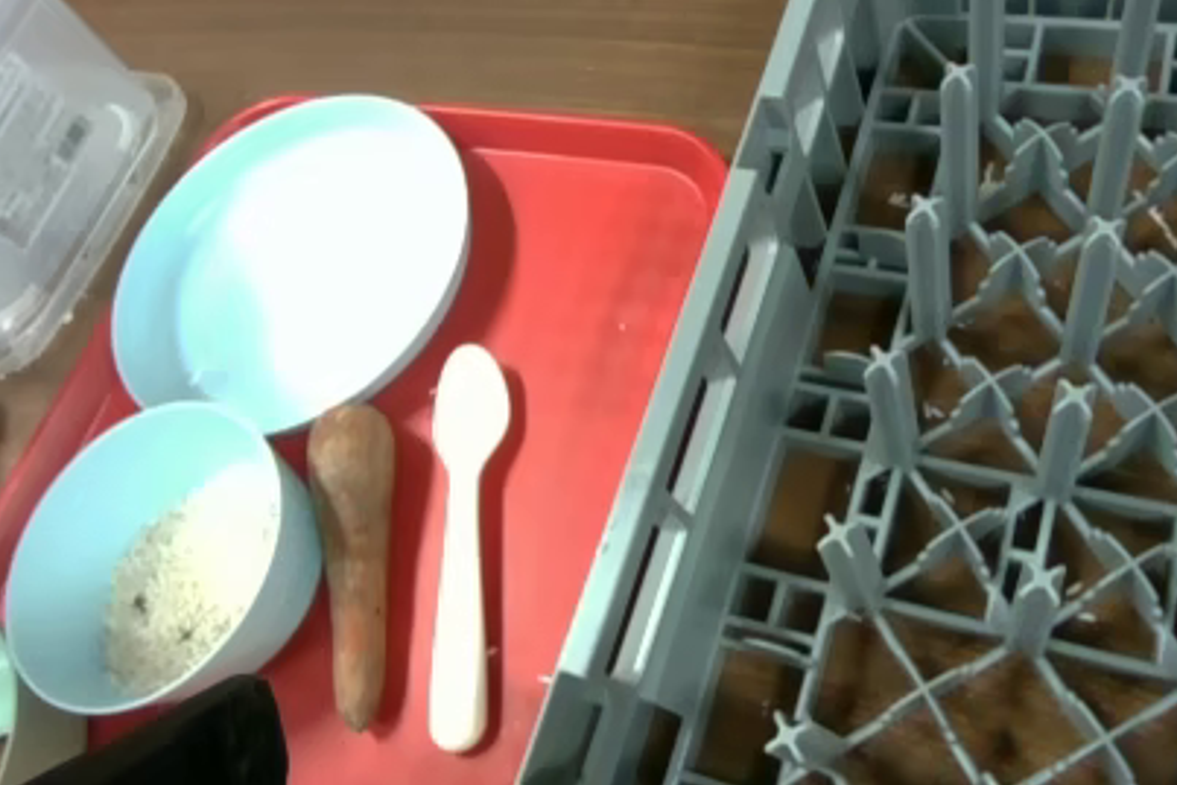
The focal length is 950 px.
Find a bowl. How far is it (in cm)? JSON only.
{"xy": [173, 445], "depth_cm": 38.6}
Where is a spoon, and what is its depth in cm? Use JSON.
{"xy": [471, 410], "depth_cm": 39.0}
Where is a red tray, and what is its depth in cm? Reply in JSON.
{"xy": [597, 191], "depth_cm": 43.3}
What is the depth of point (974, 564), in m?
0.313
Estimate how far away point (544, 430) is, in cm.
38.6
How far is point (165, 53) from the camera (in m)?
0.557
